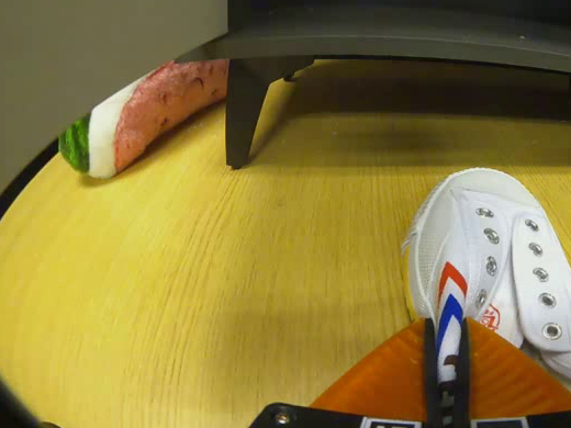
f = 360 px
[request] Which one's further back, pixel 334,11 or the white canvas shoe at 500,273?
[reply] Pixel 334,11
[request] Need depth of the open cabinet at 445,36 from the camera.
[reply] 19.3 cm
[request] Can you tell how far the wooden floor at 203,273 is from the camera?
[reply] 22.9 cm
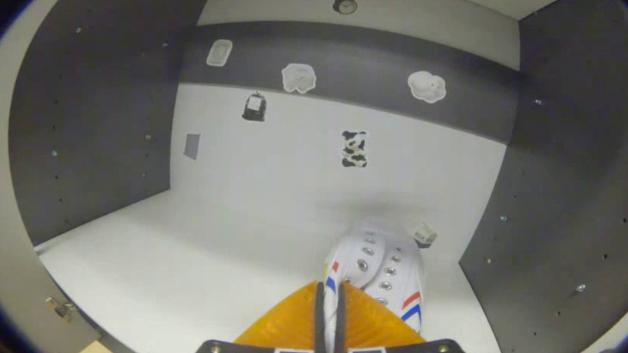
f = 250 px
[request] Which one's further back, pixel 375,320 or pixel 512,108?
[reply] Pixel 512,108
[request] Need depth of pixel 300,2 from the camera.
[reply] 27.5 cm
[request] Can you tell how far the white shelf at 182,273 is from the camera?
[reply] 21.4 cm
